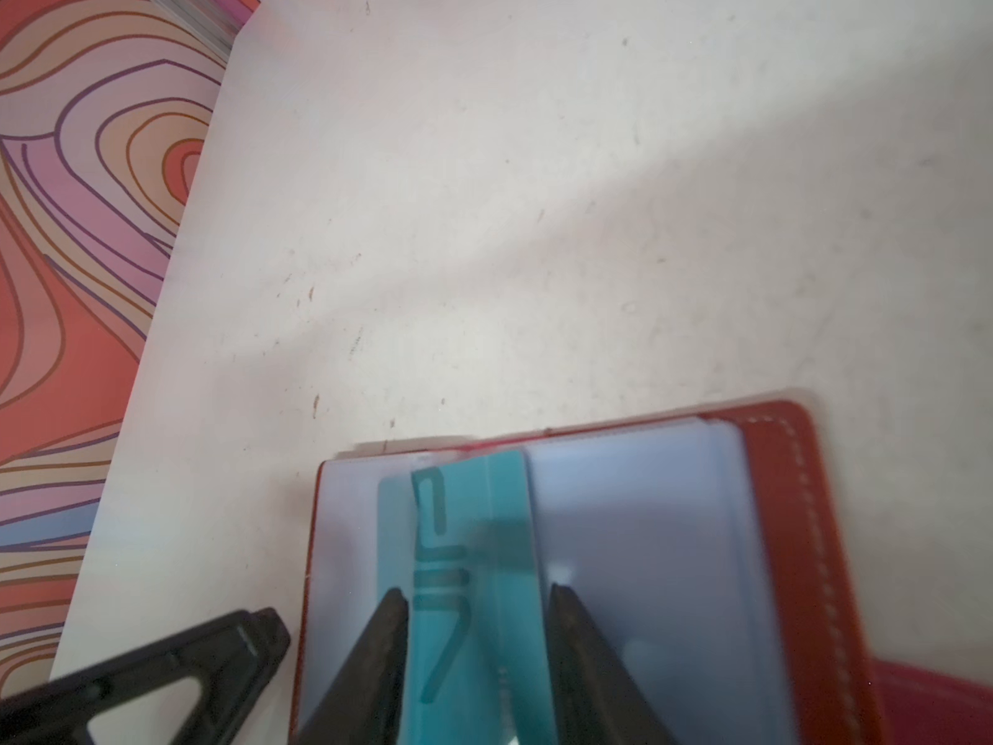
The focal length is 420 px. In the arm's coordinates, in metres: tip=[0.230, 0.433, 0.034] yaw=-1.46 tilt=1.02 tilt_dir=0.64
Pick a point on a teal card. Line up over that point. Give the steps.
Teal card: at (468, 517)
Going straight down, the gripper lands at: (493, 604)
Offset right in the image ≈ -0.007 m
Offset up in the image ≈ 0.019 m
Image right, in the arm's axes = (cos(yaw), sin(yaw)) = (cos(-1.46), sin(-1.46)) = (0.111, -0.994)
Image up, in the arm's axes = (-sin(yaw), cos(yaw)) = (0.994, 0.111)
Move = offset right × image right + offset up × image up = -0.007 × (0.111, -0.994) + 0.019 × (0.994, 0.111) = (0.018, 0.009) m
New position = tip + move = (0.230, 0.433) + (0.018, 0.009) = (0.248, 0.442) m
Length of the move = √(0.018² + 0.009²) = 0.02012 m
Lined up already (within 0.02 m)? 0.02012 ≥ 0.02, so no
